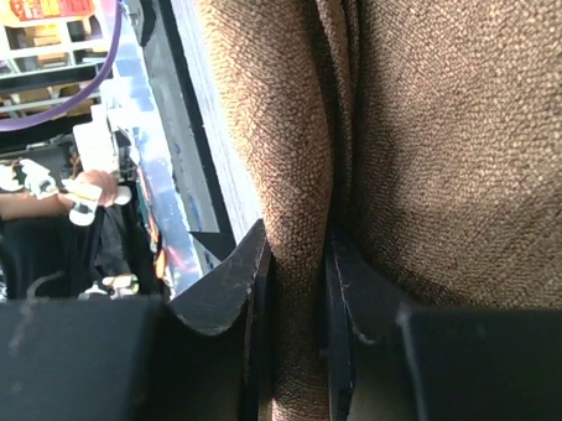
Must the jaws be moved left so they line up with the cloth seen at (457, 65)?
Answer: No
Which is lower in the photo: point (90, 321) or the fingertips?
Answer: Point (90, 321)
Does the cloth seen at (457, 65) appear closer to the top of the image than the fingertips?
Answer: Yes
